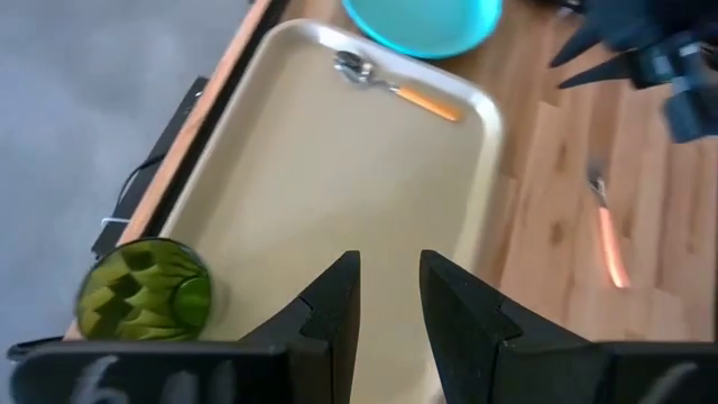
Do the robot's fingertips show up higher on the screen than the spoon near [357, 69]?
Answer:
nope
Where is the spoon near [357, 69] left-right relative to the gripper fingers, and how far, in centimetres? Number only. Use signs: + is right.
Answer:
-1.8
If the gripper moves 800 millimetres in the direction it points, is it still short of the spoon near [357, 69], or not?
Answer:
nope
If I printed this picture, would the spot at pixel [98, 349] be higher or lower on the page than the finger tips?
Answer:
lower
